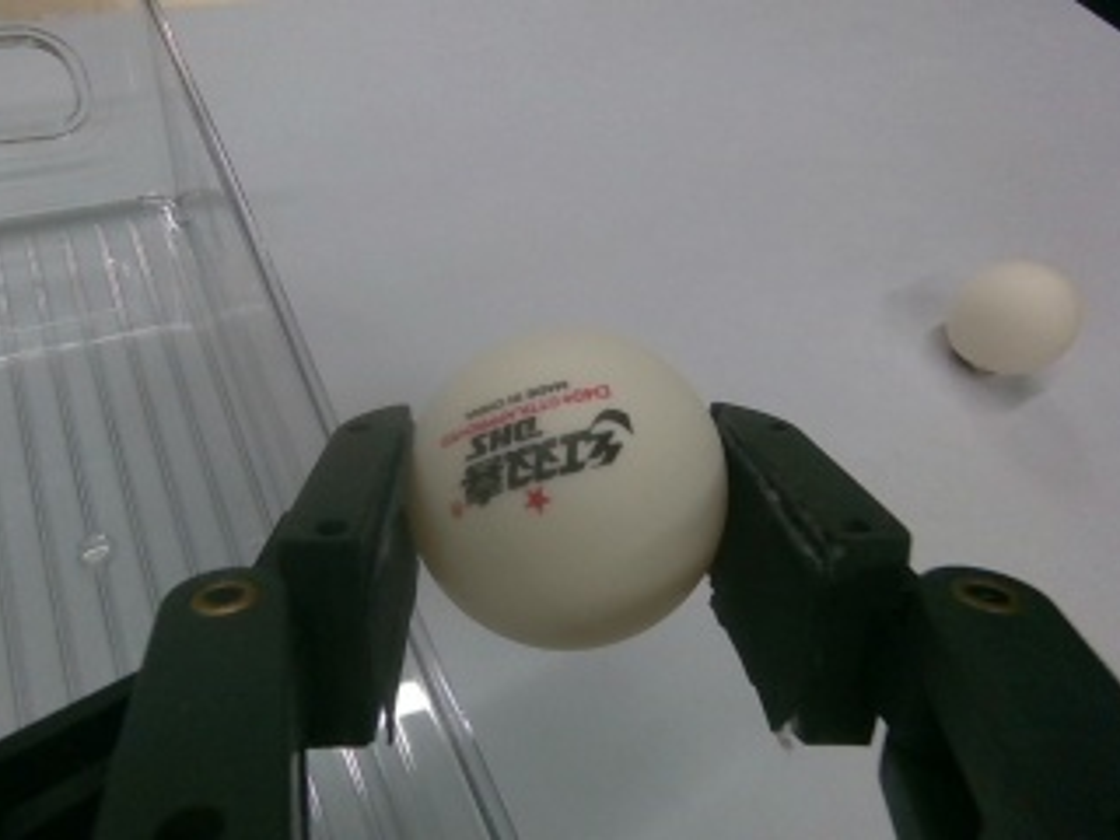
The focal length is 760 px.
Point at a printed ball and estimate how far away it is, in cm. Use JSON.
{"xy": [561, 488], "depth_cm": 7.2}
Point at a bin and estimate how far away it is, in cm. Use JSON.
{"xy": [8, 456], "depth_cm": 19.5}
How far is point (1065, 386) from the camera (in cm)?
28.3
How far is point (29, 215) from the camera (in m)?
0.239
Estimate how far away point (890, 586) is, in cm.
6.9
